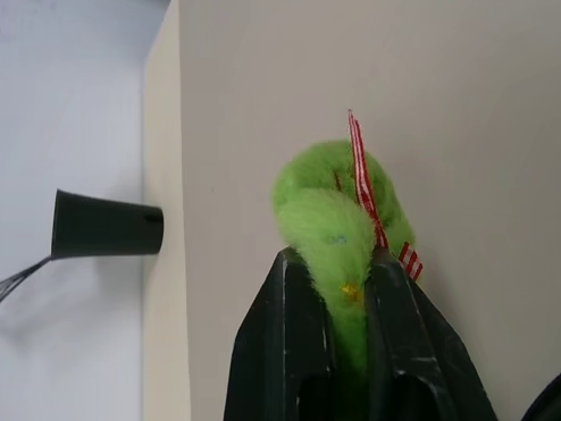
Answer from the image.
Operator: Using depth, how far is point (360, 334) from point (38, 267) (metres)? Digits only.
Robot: 0.494
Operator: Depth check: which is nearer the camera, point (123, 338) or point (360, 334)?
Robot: point (360, 334)
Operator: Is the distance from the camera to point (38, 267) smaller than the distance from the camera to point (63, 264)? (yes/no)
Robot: yes
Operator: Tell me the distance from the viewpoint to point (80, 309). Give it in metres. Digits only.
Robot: 0.552
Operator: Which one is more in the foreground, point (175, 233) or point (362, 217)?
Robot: point (362, 217)
